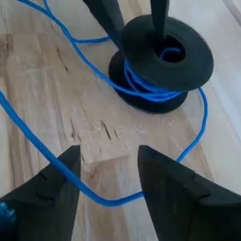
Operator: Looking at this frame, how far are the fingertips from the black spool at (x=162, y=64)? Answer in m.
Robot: 0.064
